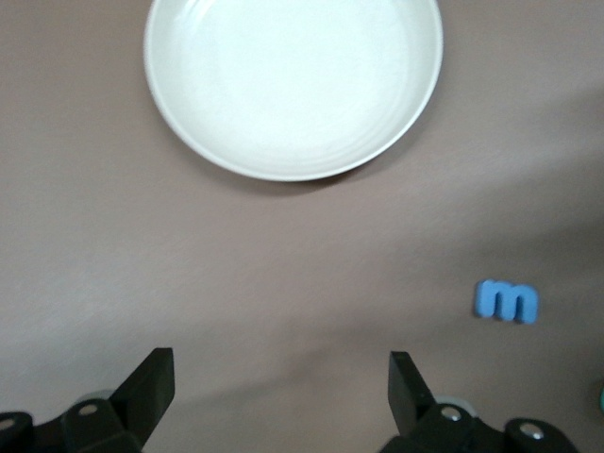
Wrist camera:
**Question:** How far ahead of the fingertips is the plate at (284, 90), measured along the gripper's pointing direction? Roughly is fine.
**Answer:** 11 centimeters.

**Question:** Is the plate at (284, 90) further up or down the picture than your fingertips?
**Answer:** Up.

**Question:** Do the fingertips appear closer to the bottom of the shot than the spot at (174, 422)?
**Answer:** No.

